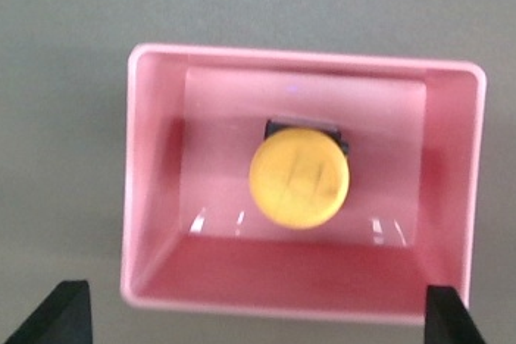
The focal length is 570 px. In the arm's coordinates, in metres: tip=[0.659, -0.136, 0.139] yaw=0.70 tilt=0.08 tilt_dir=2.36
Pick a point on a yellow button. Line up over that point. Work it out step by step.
Yellow button: pixel (299, 177)
Where the gripper would land: (280, 195)
Offset right in the image ≈ 0.011 m
Offset up in the image ≈ 0.024 m
Image right, in the arm's axes = (cos(yaw), sin(yaw)) = (cos(0.70), sin(0.70)) = (0.765, 0.644)
Image up, in the arm's axes = (-sin(yaw), cos(yaw)) = (-0.644, 0.765)
Move = offset right · image right + offset up · image up = 0.011 · (0.765, 0.644) + 0.024 · (-0.644, 0.765) = (-0.007, 0.025) m
Goal = tip + move = (0.659, -0.136) + (-0.007, 0.025) = (0.652, -0.111) m
Distance to move = √((-0.007)² + 0.025²) = 0.026 m
Lined up to begin with (within 0.02 m)? 0.026 ≥ 0.02, so no
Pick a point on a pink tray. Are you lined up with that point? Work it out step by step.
Pink tray: pixel (203, 250)
Where the gripper would land: (280, 195)
Offset right in the image ≈ -0.038 m
Offset up in the image ≈ -0.024 m
Image right, in the arm's axes = (cos(yaw), sin(yaw)) = (cos(0.70), sin(0.70)) = (0.765, 0.644)
Image up, in the arm's axes = (-sin(yaw), cos(yaw)) = (-0.644, 0.765)
Move = offset right · image right + offset up · image up = -0.038 · (0.765, 0.644) + (-0.024) · (-0.644, 0.765) = (-0.014, -0.043) m
Goal = tip + move = (0.659, -0.136) + (-0.014, -0.043) = (0.645, -0.179) m
Distance to move = √((-0.014)² + (-0.043)²) = 0.045 m
Lined up (within 0.02 m)? 0.045 ≥ 0.02, so no
